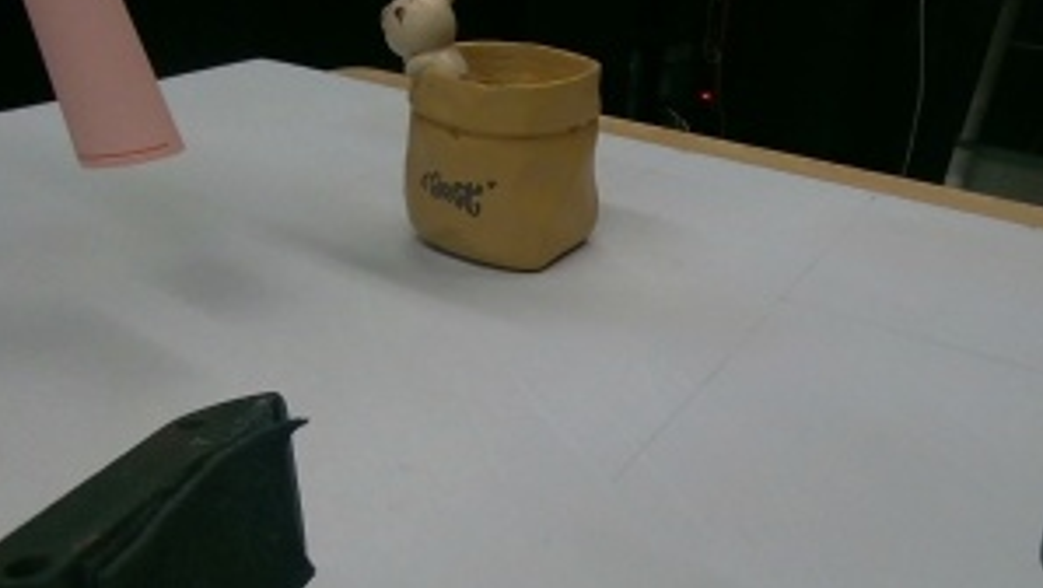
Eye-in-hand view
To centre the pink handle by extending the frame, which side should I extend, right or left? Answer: left
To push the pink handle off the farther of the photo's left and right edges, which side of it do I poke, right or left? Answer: left
